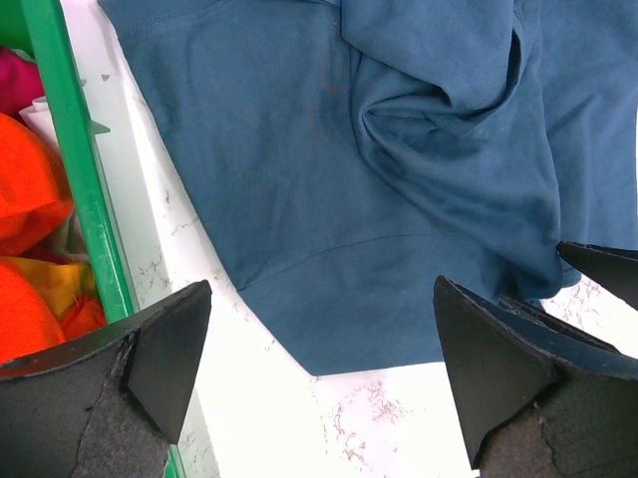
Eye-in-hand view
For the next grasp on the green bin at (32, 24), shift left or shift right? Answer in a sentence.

Relative to the gripper, the green bin at (32, 24) is on the left.

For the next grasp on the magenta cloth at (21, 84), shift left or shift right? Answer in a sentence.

Relative to the gripper, the magenta cloth at (21, 84) is on the left.

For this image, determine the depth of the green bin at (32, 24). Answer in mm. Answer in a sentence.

The camera depth at the green bin at (32, 24) is 153 millimetres.

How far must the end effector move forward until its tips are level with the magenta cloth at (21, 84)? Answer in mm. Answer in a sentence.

Projected onto the approach axis, the distance from the fingertips to the magenta cloth at (21, 84) comes to 86 millimetres.

